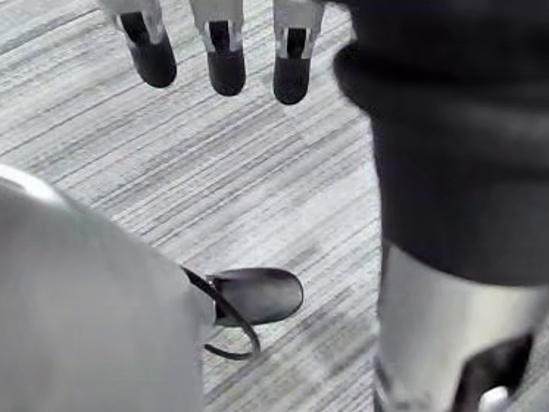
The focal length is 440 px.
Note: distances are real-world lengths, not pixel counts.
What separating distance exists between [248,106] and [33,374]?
494mm

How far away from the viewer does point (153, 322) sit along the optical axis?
16.4 centimetres

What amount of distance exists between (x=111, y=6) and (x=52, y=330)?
9.4 centimetres

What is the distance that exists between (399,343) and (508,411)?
55.4 centimetres

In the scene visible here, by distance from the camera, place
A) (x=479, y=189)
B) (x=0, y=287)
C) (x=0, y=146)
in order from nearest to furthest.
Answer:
(x=479, y=189) → (x=0, y=287) → (x=0, y=146)

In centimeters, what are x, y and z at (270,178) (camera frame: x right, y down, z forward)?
(-0.6, -3.5, 56.0)

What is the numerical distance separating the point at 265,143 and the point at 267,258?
148 mm

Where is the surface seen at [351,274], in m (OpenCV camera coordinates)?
(0.094, 0.084, 0.549)

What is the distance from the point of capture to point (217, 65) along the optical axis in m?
0.193

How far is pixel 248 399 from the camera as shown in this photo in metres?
0.499

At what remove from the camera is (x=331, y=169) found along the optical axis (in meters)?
0.576

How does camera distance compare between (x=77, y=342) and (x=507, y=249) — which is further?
(x=77, y=342)

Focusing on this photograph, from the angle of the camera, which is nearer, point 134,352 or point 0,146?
point 134,352

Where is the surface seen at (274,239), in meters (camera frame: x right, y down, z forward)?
(0.000, 0.040, 0.543)

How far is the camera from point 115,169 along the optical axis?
0.531 meters

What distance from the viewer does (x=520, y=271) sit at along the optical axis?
67 mm

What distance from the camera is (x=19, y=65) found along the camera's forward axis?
53.6 centimetres

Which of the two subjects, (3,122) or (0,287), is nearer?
(0,287)

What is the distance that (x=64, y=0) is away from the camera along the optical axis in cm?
56.7

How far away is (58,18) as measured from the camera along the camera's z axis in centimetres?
55.9

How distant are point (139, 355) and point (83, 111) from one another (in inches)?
18.18

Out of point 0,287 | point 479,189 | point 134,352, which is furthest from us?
point 134,352

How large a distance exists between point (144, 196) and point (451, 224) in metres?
0.503
